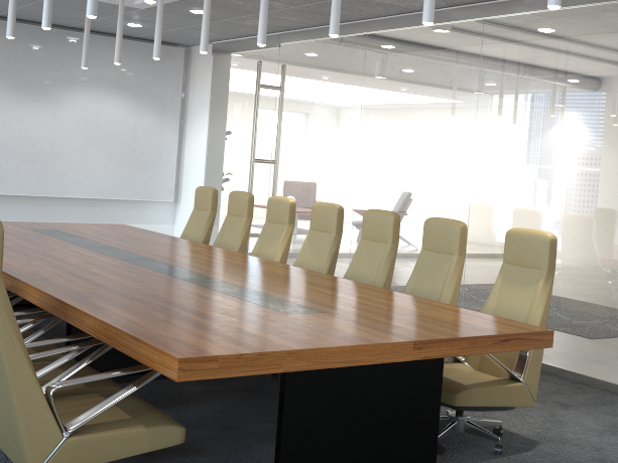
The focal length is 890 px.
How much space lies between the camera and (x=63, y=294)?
5.23 meters

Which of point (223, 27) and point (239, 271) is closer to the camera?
point (239, 271)

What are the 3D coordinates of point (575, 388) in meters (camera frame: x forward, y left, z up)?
(7.55, -2.27, -1.34)

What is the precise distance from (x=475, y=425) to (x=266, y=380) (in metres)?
2.02

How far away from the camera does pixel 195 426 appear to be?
591 cm

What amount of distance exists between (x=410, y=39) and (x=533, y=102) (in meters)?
2.06

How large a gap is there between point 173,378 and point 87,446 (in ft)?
2.15

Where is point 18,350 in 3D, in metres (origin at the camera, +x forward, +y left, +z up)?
(4.02, 1.25, -0.51)

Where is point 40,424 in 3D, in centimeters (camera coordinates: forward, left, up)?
(406, 116, -83)

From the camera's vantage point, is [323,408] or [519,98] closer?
[323,408]

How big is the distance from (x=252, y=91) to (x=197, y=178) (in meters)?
2.11

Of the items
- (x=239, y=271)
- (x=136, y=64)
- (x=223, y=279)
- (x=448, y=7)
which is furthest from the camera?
(x=136, y=64)

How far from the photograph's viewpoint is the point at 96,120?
13.8 metres

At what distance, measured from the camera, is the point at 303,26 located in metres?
11.4

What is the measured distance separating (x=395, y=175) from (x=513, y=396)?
467 cm

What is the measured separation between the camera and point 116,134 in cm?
1400

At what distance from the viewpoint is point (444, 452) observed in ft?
18.3

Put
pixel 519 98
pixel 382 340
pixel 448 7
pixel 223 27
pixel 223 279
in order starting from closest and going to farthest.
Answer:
pixel 382 340 < pixel 223 279 < pixel 519 98 < pixel 448 7 < pixel 223 27

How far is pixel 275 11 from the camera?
10466 millimetres

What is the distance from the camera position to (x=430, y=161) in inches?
373

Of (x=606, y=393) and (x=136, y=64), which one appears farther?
(x=136, y=64)

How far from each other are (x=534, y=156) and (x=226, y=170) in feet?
20.1

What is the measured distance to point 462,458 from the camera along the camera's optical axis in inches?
217
